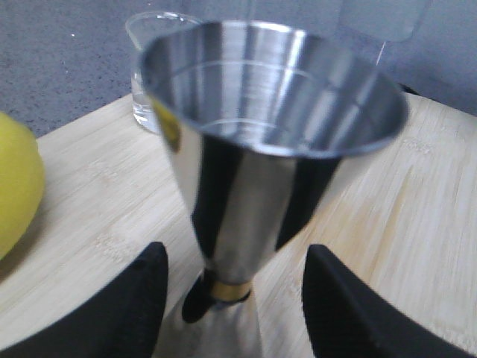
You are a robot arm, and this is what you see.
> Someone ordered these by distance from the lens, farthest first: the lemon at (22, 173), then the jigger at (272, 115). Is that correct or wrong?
Correct
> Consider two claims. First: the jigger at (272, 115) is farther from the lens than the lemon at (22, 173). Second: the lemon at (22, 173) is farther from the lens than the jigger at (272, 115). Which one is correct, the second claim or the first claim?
The second claim
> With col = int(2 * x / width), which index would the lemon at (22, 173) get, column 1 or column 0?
Column 0
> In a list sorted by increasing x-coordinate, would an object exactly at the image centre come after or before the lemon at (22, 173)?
After
